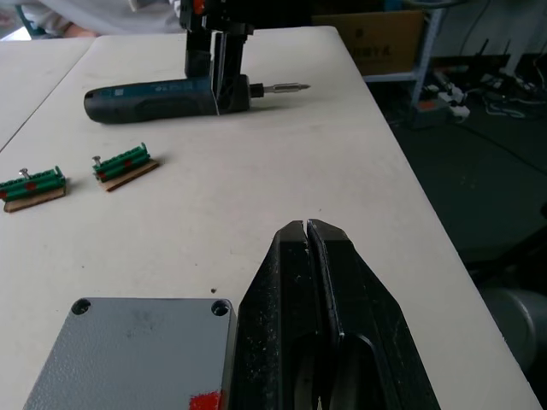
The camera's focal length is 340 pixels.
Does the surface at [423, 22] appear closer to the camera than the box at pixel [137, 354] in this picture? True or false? False.
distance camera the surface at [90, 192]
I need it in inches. 11.0
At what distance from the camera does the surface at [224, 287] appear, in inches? 8.4
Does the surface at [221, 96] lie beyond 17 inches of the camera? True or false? False.
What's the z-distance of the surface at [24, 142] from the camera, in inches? 13.0
